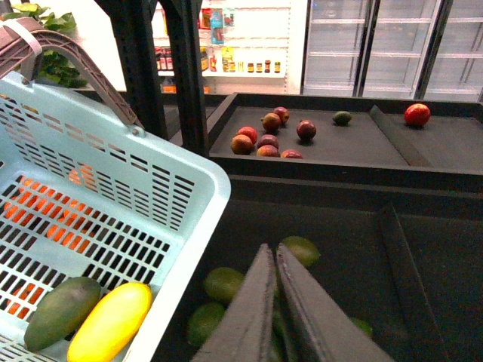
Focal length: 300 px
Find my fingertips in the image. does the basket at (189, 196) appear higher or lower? Higher
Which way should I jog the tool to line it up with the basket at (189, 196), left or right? Left
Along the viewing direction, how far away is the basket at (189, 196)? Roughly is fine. Approx. 0.38 m
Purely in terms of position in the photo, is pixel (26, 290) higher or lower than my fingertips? Lower
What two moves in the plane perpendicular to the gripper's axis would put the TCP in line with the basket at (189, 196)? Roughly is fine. Left: 0.07 m, down: 0.14 m
